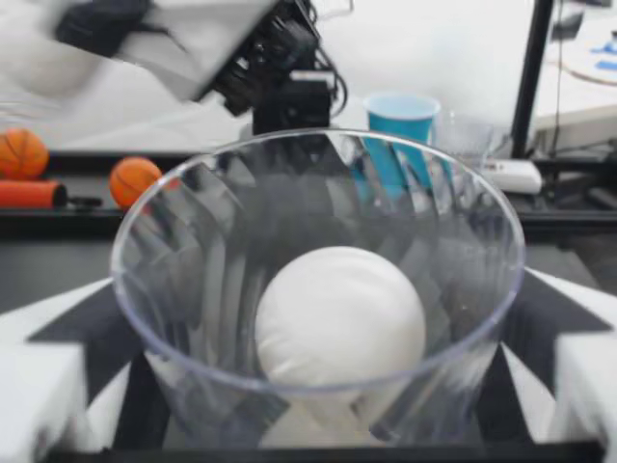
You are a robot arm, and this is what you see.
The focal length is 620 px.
For the blue cup at (400,116) versus point (596,73), closer to the camera is the blue cup at (400,116).
Between point (395,105) and point (76,267), the greater distance from the camera belongs to point (395,105).
In this image, the depth of point (179,143) is roughly 37.1 in.
In camera coordinates, point (29,151) has a depth of 30.8 in.
From the viewpoint of this photo, point (598,108) is 41.5 in away.
Point (579,15) lies at roughly 54.8 in from the camera.
